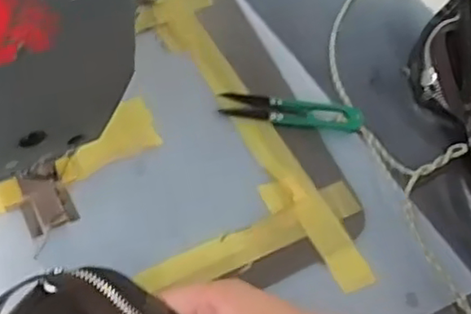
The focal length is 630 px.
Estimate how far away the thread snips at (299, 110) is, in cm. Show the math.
Endpoints: (219, 105), (363, 122)
Physical size ≈ 10.9 cm
Apparent size = sqrt((363 - 219)^2 + (122 - 105)^2) = 145 px
Depth = focal length * physical size / apparent size = 630 * 10.9 / 145 = 47.4 cm
